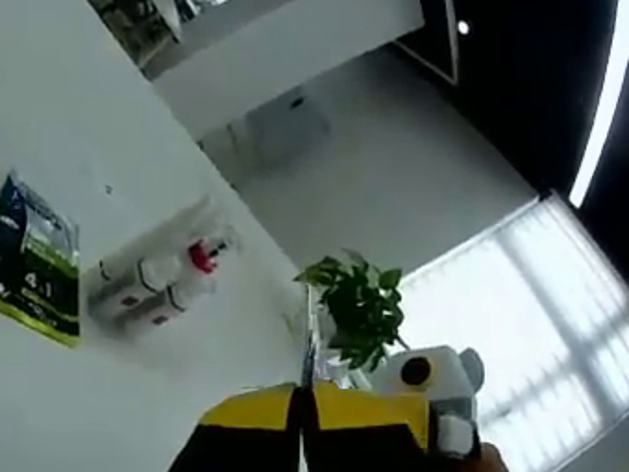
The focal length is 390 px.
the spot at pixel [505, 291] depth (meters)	2.4
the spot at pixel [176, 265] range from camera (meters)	0.4
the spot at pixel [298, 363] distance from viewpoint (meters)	1.0
